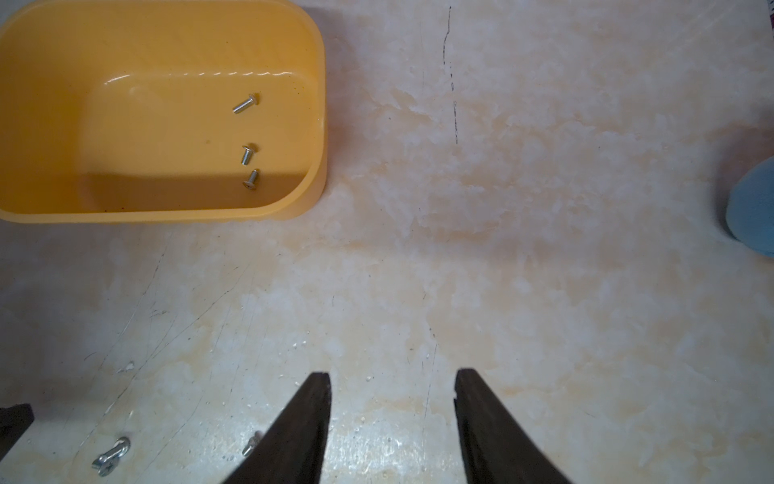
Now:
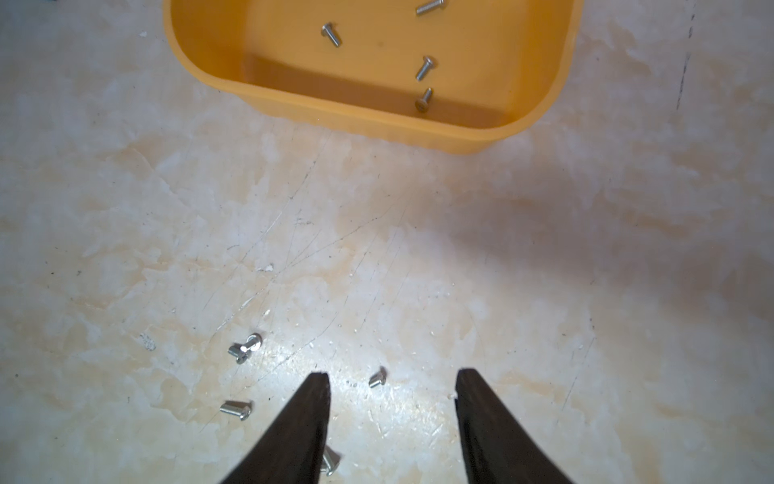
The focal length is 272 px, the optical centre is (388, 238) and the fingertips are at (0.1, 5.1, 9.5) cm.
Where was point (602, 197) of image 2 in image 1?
[417, 224]
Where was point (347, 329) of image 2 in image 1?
[216, 404]
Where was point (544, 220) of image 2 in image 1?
[374, 255]
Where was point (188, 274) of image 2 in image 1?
[43, 397]
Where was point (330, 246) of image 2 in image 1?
[188, 328]
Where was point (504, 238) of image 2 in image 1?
[345, 279]
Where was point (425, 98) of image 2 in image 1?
[251, 179]
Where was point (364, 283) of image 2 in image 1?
[225, 354]
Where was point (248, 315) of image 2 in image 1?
[112, 420]
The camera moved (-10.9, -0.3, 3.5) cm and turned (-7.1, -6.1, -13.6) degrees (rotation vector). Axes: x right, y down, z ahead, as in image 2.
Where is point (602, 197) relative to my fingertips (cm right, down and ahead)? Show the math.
Match in image 1: (417, 224)
Lens distortion: small
Corrected for the turn = (417, 224) rotated by (7.1, 6.1, 13.6) degrees = (454, 201)
Shift in x = 454 - 602 = -148 px
Pixels from centre = 454 - 388 = 66 px
Depth = (focal length * move right - pixels from centre * move ahead) / shift = (272 * (-10.9) - 66 * 3.5) / (-148) = (-2964.8 - 231) / (-148) = -3195.8 / (-148) = 21.6 cm
Right of the camera ~ 17.1 cm
Down from the camera ~ -3.1 cm
From the fingertips = (right, down, depth) - fingertips = (17.1, -3.1, 21.6) - (0.1, 5.1, 9.5) = (17.0, -8.2, 12.1) cm
Would the fingertips close on that exact spot? no
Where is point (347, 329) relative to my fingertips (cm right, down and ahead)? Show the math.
Match in image 1: (216, 404)
Lens distortion: small
Corrected for the turn = (216, 404) rotated by (7.1, 6.1, 13.6) degrees = (236, 317)
Shift in x = 236 - 347 = -111 px
Pixels from centre = 236 - 388 = -152 px
Depth = (focal length * move right - pixels from centre * move ahead) / shift = (272 * (-10.9) - (-152) * 3.5) / (-111) = (-2964.8 - (-532)) / (-111) = -2432.8 / (-111) = 21.9 cm
Right of the camera ~ -3.3 cm
Down from the camera ~ 6.8 cm
From the fingertips = (right, down, depth) - fingertips = (-3.3, 6.8, 21.9) - (0.1, 5.1, 9.5) = (-3.4, 1.7, 12.4) cm
Would the fingertips close on that exact spot? no
